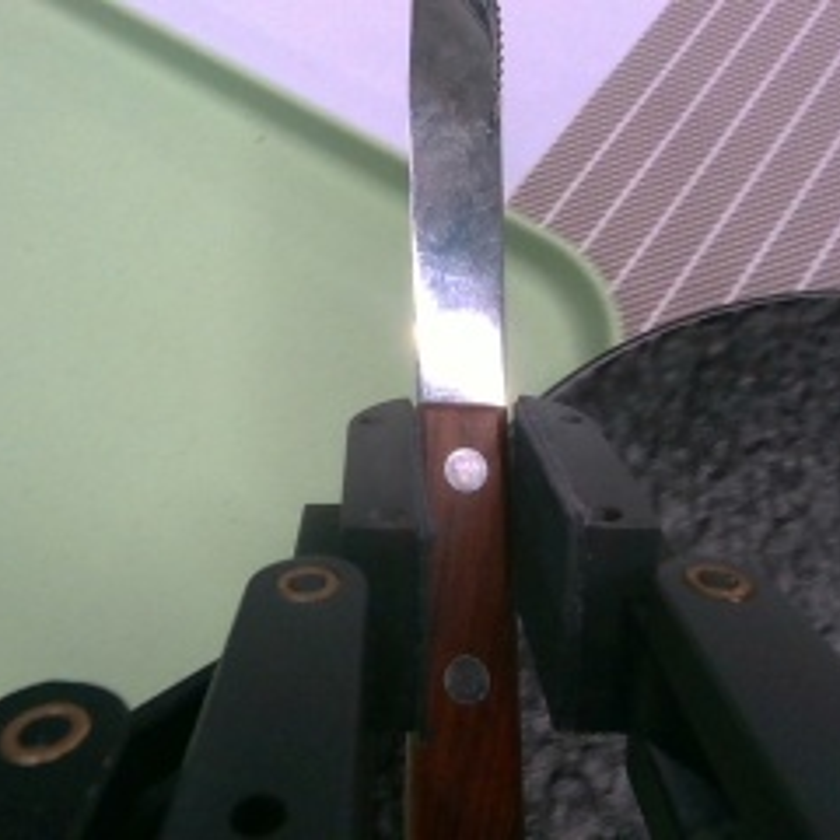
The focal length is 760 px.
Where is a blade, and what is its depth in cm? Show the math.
Position in the image: (449, 292)
Edge pixels: (411, 203), (502, 202)
Size in pixels = sqrt((502 - 411)**2 + (203 - 202)**2) = 91 px
Real size ~ 1.2 cm
Depth = focal length * real size / size in pixels = 760 * 1.2 / 91 = 10.0 cm
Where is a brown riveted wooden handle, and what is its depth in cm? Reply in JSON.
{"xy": [463, 750], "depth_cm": 8.7}
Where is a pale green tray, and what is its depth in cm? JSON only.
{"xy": [33, 309], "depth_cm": 20.8}
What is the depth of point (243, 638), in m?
0.064
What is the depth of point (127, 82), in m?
0.234
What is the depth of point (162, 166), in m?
0.221
